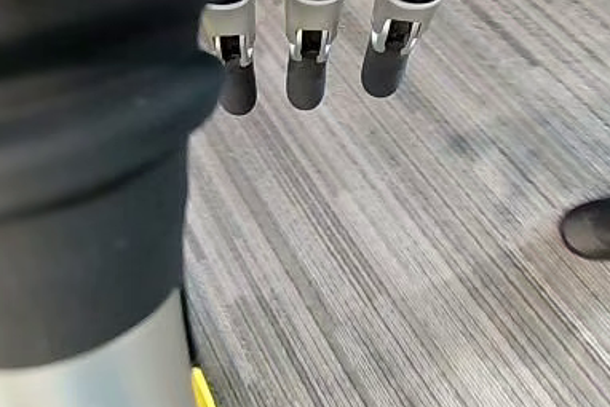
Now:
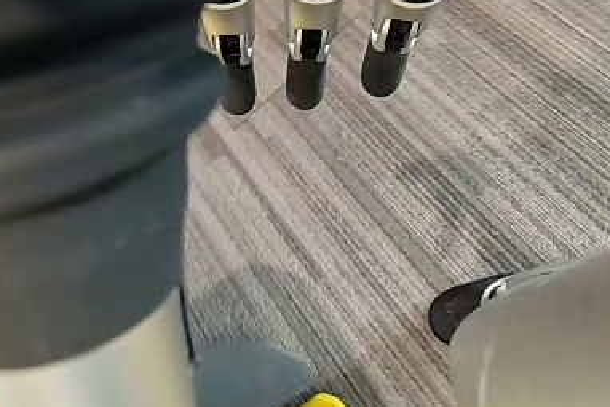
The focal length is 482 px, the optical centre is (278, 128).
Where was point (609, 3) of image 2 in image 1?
[467, 29]
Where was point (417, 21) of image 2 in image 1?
on the gripper
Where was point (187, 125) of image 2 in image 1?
on the gripper
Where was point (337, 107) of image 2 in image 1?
hidden
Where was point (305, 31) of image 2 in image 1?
on the gripper
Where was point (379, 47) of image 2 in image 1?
on the gripper
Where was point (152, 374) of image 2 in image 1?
on the gripper
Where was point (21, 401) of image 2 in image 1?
on the gripper
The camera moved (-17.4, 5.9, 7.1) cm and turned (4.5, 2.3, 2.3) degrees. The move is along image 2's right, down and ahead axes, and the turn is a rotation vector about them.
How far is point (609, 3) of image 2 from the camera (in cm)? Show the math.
Match in image 1: (467, 29)
Lens distortion: small
Without the rotation = (467, 29) rotated by (-4.5, -2.3, -2.3) degrees = (439, 62)
Shift in x = 439 - 609 = -170 px
Pixels from centre = 439 - 278 = 161 px
Depth = (focal length × move right - pixels from centre × move ahead) / shift = (482 × (-17.4) - 161 × 7.1) / (-170) = (-8386.8 - 1143.1) / (-170) = -9529.9 / (-170) = 56.1 cm
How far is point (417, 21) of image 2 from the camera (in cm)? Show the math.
Match in image 1: it moves with the camera, so can't triangulate
Estimated depth ≈ 14.1 cm
